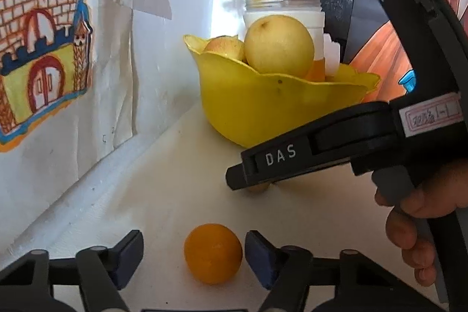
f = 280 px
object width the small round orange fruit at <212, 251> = 33 millimeters
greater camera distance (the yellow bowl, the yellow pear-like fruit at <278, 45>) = the yellow bowl
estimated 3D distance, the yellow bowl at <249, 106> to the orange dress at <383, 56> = 506 millimeters
